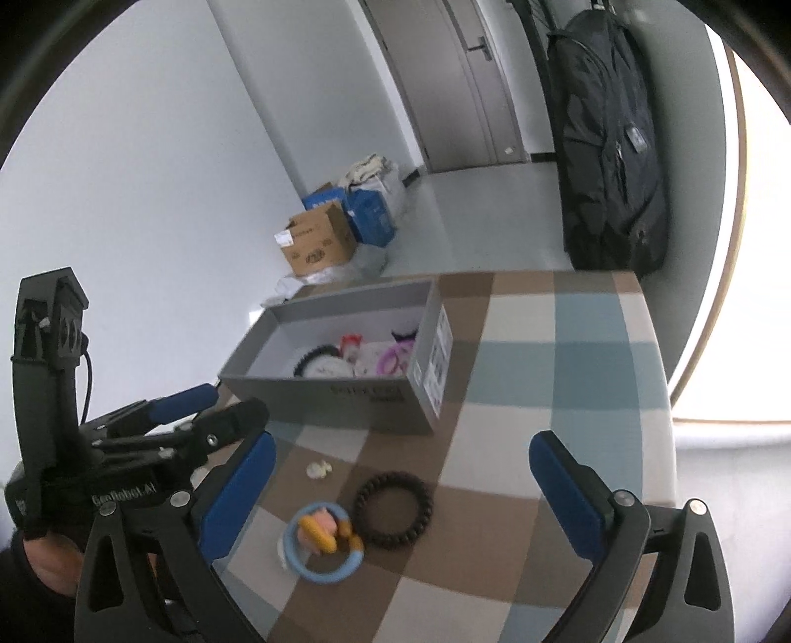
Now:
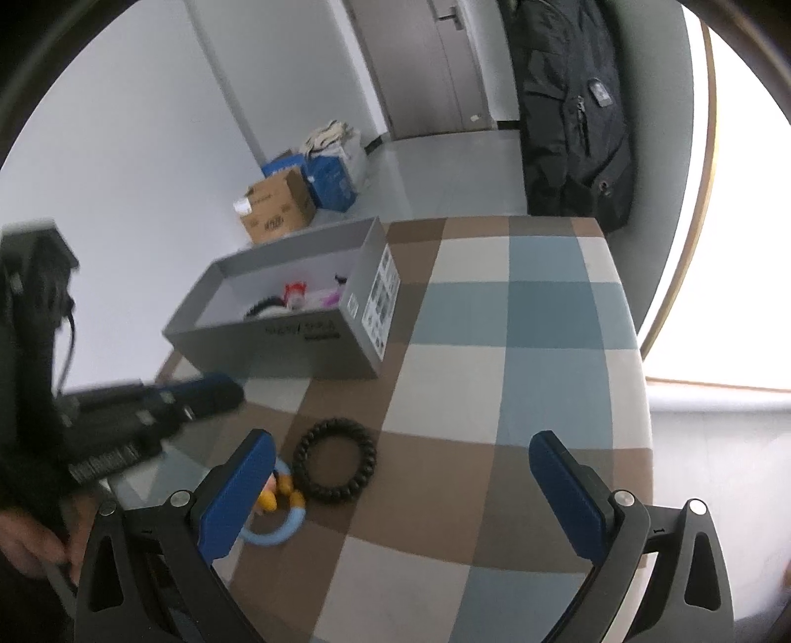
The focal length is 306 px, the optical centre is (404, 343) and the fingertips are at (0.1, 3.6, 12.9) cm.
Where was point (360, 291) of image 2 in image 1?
[422, 357]
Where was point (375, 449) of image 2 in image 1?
[432, 501]
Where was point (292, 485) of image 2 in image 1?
[351, 530]
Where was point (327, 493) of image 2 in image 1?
[386, 539]
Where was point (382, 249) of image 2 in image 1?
[439, 310]
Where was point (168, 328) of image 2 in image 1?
[224, 371]
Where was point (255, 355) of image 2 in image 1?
[315, 405]
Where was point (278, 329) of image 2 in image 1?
[344, 389]
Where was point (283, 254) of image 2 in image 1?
[339, 307]
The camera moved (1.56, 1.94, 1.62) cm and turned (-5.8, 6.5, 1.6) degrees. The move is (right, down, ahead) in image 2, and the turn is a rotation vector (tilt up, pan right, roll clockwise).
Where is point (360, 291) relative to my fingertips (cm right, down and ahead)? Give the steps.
In image 1: (422, 357)
Lens distortion: small
Without the rotation = (422, 357) rotated by (5.8, -6.5, -1.6) degrees = (387, 326)
Disparity in y = 326 - 291 = 35 px
Pixels from centre = 326 - 343 = -17 px
Depth = (focal length * move down - pixels from centre * move ahead) / disparity = (306 * 1.94 - (-17) * 1.62) / 35 = (593.64 - (-27.54)) / 35 = 621.18 / 35 = 17.7 cm
Right of the camera = (x - centre x) * depth / focal length = (360 - 404) * 17.7 / 306 = -2.5 cm
Down from the camera = (y - centre y) * depth / focal length = (291 - 343) * 17.7 / 306 = -3.0 cm
From the fingertips = (right, down, depth) - fingertips = (-2.5, -3.0, 17.7) - (0.1, 3.6, 12.9) = (-2.6, -6.6, 4.8) cm
Between the fingers? no
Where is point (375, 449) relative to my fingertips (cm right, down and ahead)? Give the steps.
In image 1: (432, 501)
Lens distortion: too large to triangulate
Depth by eye ~ 16.3 cm
Right of the camera ~ -1.6 cm
Down from the camera ~ 5.9 cm
From the fingertips = (right, down, depth) - fingertips = (-1.6, 5.9, 16.3) - (0.1, 3.6, 12.9) = (-1.7, 2.3, 3.4) cm
Between the fingers? no
